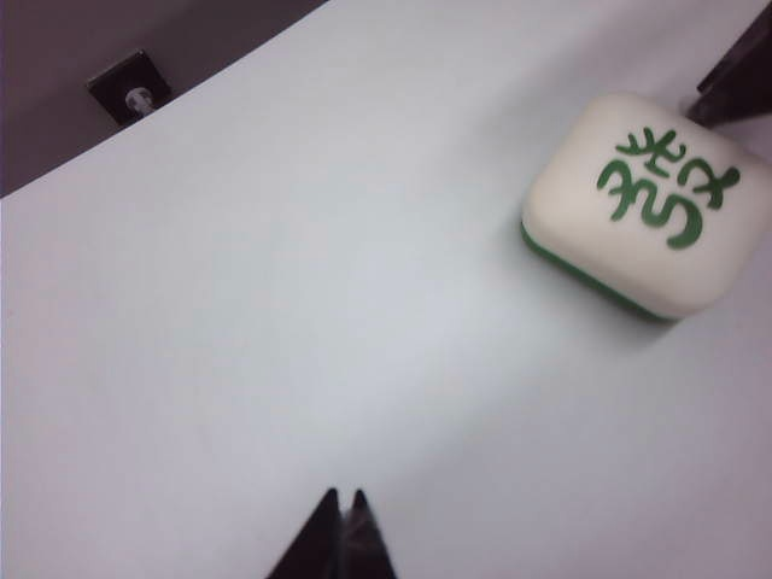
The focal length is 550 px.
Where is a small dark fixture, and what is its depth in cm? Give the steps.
Pixel: (126, 87)
Opposite edges: (102, 107), (158, 72)
Size in pixels = sqrt((158 - 102)^2 + (107 - 72)^2) = 66 px
Actual size ≈ 8.7 cm
Distance = focal length * actual size / size in pixels = 550 * 8.7 / 66 = 72.5 cm
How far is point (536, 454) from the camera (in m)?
0.27
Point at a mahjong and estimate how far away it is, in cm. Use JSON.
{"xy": [645, 205], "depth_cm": 24.5}
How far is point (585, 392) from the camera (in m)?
0.28
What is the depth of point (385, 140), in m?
0.34
